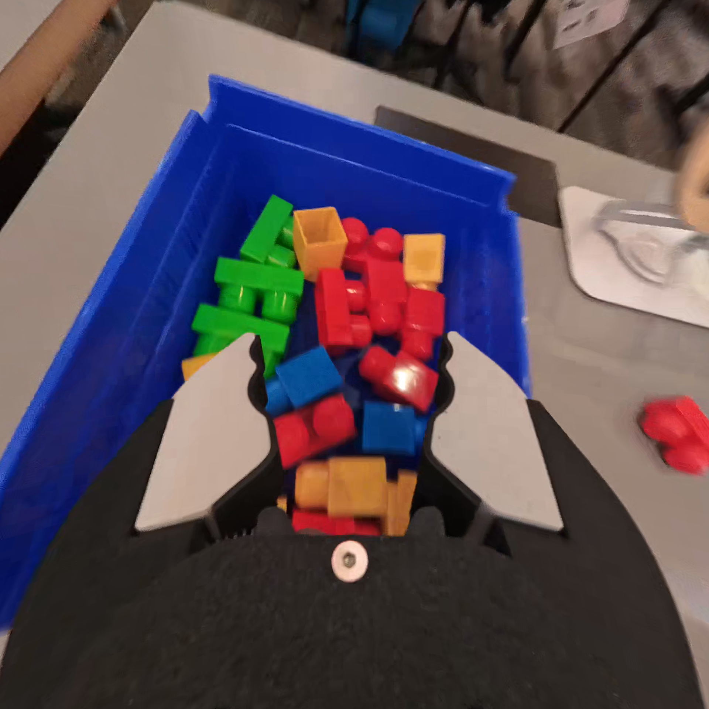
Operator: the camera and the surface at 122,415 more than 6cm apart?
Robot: Yes.
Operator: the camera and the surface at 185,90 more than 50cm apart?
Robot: No.
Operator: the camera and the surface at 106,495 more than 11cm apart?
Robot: No.
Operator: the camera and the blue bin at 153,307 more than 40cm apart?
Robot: No.
